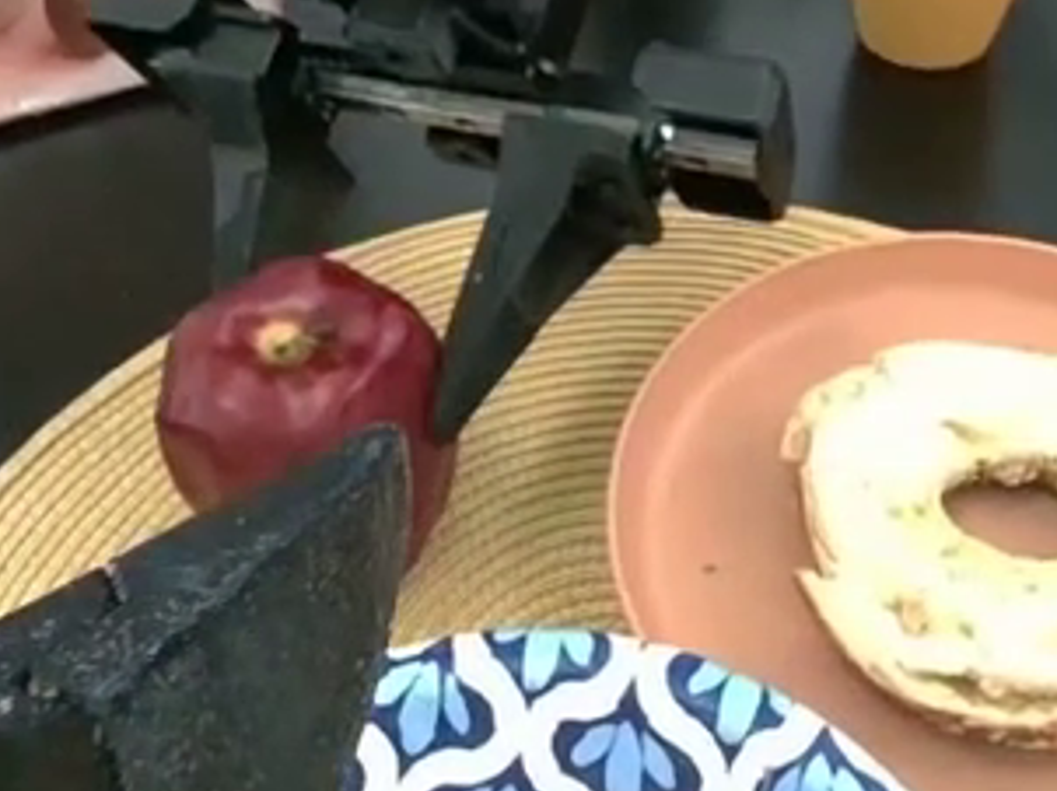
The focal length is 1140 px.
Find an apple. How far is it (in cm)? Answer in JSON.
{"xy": [306, 383], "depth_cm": 23.6}
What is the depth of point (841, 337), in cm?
33.6
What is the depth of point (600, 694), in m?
0.22
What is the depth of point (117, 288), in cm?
37.3
